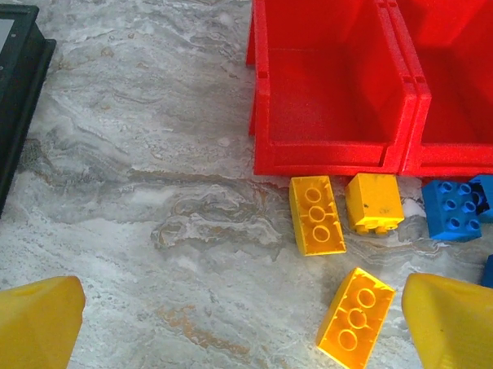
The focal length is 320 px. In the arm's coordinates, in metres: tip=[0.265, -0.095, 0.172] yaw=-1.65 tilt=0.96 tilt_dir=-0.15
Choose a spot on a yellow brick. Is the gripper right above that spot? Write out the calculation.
Yellow brick: at (319, 235)
Spot straight below the gripper: (222, 327)
Error right in the image ≈ 0.073 m
Error up in the image ≈ 0.065 m
Image right, in the arm's axes = (cos(yaw), sin(yaw)) = (cos(-1.65), sin(-1.65)) = (-0.079, -0.997)
Image up, in the arm's axes = (-sin(yaw), cos(yaw)) = (0.997, -0.079)
Move = error right × image right + error up × image up = 0.073 × (-0.079, -0.997) + 0.065 × (0.997, -0.079) = (0.059, -0.078) m
Goal = tip + move = (0.265, -0.095) + (0.059, -0.078) = (0.324, -0.173) m
Distance to move = √(0.059² + (-0.078)²) = 0.098 m
Lined up (within 0.02 m)? 0.098 ≥ 0.02, so no
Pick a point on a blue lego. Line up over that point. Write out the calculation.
Blue lego: at (481, 185)
Spot straight below the gripper: (222, 327)
Error right in the image ≈ 0.211 m
Error up in the image ≈ 0.105 m
Image right, in the arm's axes = (cos(yaw), sin(yaw)) = (cos(-1.65), sin(-1.65)) = (-0.079, -0.997)
Image up, in the arm's axes = (-sin(yaw), cos(yaw)) = (0.997, -0.079)
Move = error right × image right + error up × image up = 0.211 × (-0.079, -0.997) + 0.105 × (0.997, -0.079) = (0.088, -0.219) m
Goal = tip + move = (0.265, -0.095) + (0.088, -0.219) = (0.353, -0.314) m
Distance to move = √(0.088² + (-0.219)²) = 0.236 m
Lined up before moving (within 0.02 m)? 0.236 ≥ 0.02, so no
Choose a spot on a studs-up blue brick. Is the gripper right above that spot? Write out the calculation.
Studs-up blue brick: at (449, 205)
Spot straight below the gripper: (222, 327)
Error right in the image ≈ 0.185 m
Error up in the image ≈ 0.091 m
Image right, in the arm's axes = (cos(yaw), sin(yaw)) = (cos(-1.65), sin(-1.65)) = (-0.079, -0.997)
Image up, in the arm's axes = (-sin(yaw), cos(yaw)) = (0.997, -0.079)
Move = error right × image right + error up × image up = 0.185 × (-0.079, -0.997) + 0.091 × (0.997, -0.079) = (0.076, -0.192) m
Goal = tip + move = (0.265, -0.095) + (0.076, -0.192) = (0.341, -0.287) m
Distance to move = √(0.076² + (-0.192)²) = 0.206 m
Lined up (within 0.02 m)? 0.206 ≥ 0.02, so no
